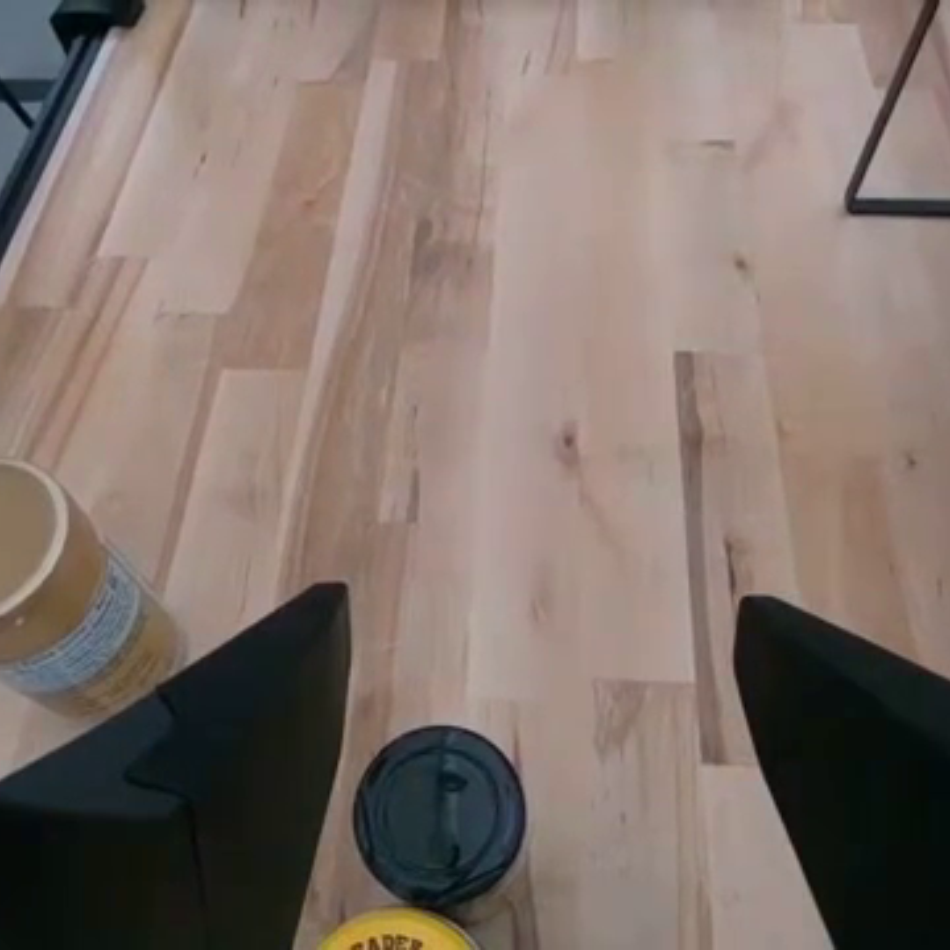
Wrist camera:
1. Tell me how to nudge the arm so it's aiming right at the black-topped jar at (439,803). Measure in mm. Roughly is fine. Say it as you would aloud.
Left: eighteen millimetres, down: ninety-eight millimetres
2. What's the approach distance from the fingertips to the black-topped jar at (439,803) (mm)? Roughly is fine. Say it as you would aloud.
Seventy-nine millimetres
